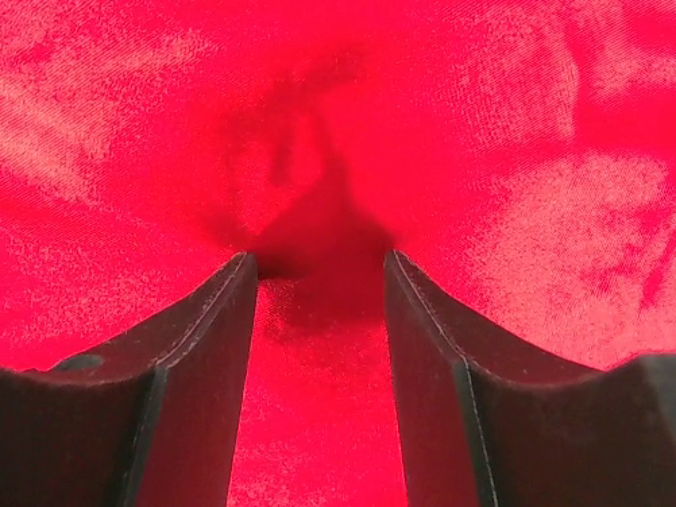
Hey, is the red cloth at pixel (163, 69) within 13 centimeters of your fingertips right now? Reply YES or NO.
YES.
